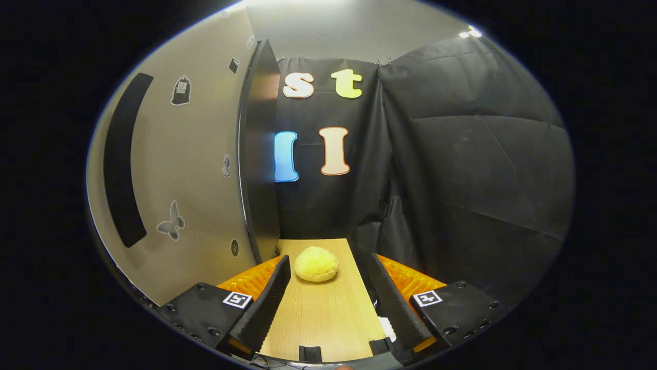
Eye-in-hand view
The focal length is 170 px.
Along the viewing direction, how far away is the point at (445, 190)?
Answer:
519 mm
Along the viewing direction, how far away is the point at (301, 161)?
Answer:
882 mm
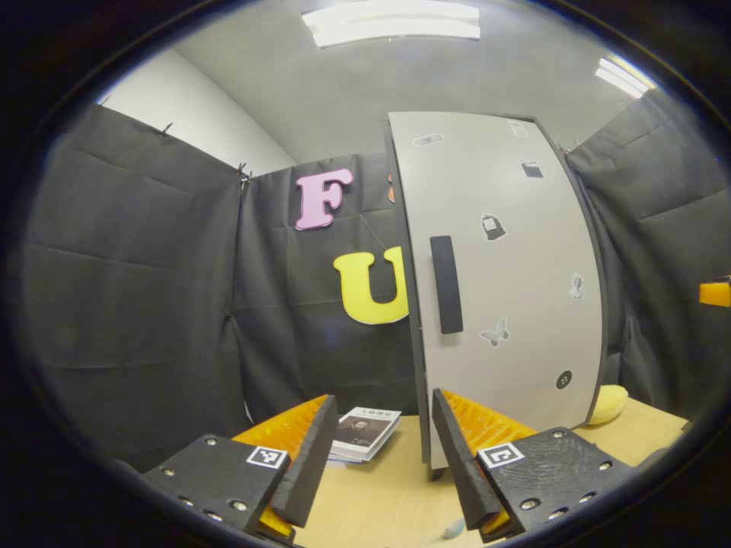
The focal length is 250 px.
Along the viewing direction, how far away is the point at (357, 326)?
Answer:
1037 mm
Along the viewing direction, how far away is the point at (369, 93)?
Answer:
1837 mm
